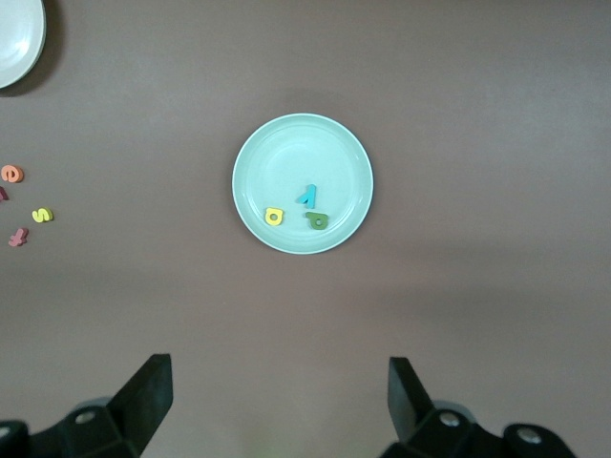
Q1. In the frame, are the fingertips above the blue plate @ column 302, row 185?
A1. No.

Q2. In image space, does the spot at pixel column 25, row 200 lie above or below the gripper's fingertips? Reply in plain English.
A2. In the photo, the spot at pixel column 25, row 200 is above the gripper's fingertips.

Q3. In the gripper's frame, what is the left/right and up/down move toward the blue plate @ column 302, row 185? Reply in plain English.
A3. 0.6 centimeters right and 8.1 centimeters up should do it.

